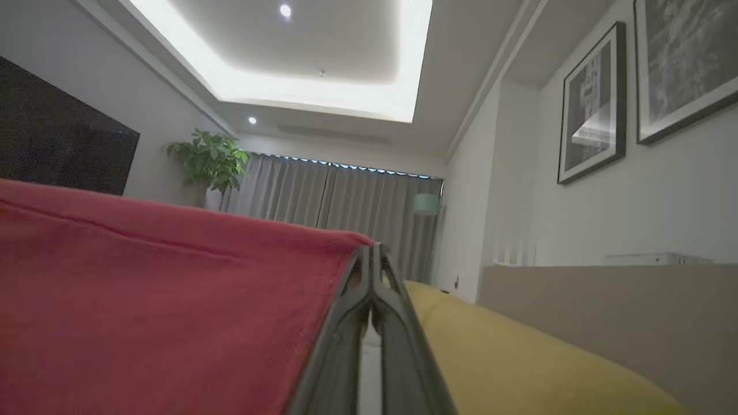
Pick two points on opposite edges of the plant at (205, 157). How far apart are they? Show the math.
True span: about 55.3 cm
Opposite edges: (200, 181), (211, 133)
Span in pixels = sqrt((211 - 200)^2 + (181 - 133)^2) = 49 px
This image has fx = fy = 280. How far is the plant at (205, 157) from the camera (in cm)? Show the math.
Distance from the camera = focal length * true span / span in pixels = 280 * 55.3 / 49 = 316.0 cm
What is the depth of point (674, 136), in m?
0.84
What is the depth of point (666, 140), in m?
0.87
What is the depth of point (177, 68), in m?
2.71
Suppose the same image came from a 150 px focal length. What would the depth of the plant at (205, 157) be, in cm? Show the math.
Distance from the camera = focal length * true span / span in pixels = 150 * 55.3 / 49 = 169.3 cm
